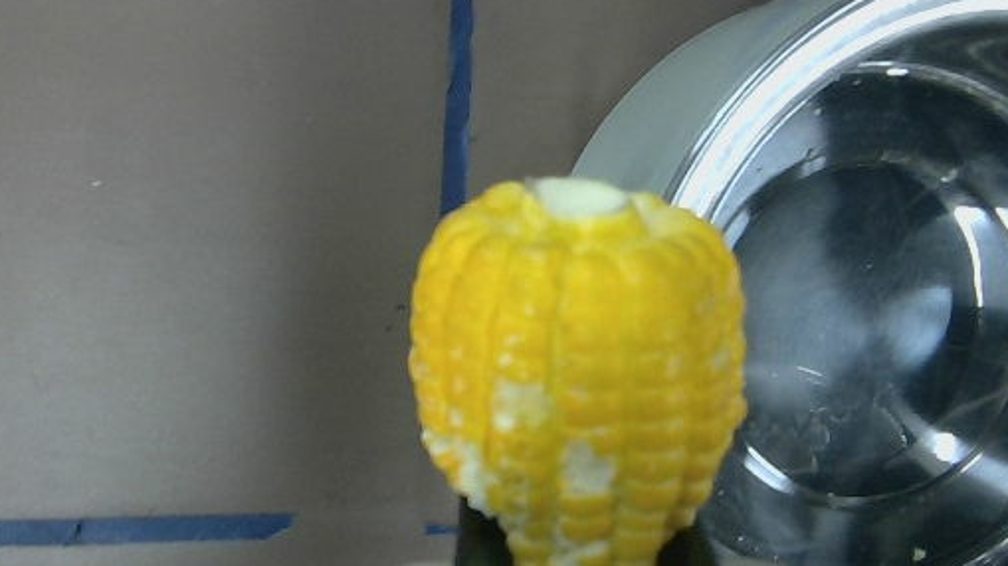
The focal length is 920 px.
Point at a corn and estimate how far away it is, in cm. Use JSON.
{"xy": [579, 335], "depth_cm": 13.3}
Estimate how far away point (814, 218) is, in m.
0.35
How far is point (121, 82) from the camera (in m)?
0.35
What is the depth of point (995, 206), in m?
0.35
